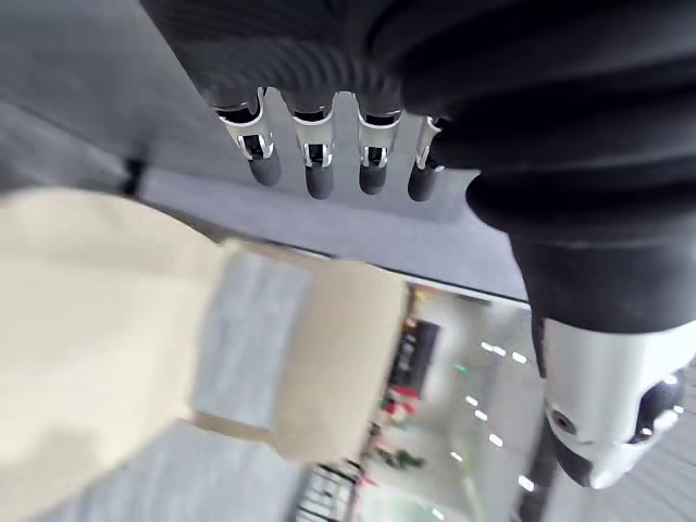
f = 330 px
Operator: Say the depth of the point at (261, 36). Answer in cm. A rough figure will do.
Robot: 7 centimeters.
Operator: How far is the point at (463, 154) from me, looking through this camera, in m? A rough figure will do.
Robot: 0.08 meters.
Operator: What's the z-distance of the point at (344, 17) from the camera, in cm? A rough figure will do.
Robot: 6 centimeters.
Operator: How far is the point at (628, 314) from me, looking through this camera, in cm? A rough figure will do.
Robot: 8 centimeters.
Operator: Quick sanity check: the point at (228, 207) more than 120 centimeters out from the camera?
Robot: Nope.
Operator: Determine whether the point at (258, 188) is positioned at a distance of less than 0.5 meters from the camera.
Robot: Nope.
